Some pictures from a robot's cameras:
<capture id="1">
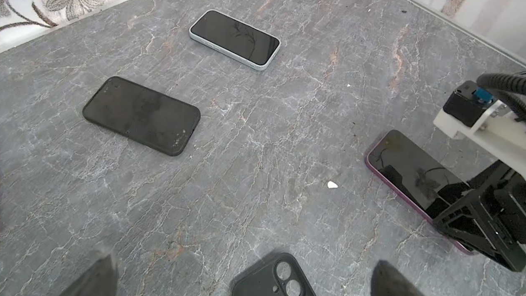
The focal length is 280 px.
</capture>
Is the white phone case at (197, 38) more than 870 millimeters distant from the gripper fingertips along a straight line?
no
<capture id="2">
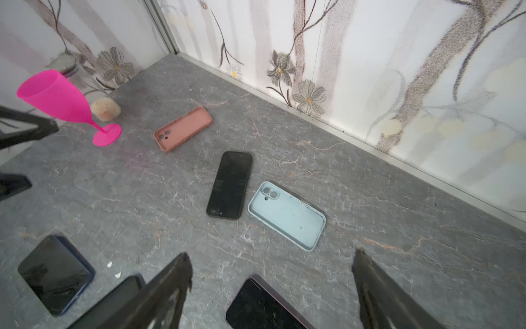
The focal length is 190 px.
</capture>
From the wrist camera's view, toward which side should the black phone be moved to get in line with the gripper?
right
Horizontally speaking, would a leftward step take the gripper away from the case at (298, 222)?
yes
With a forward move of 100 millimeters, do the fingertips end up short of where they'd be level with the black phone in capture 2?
yes
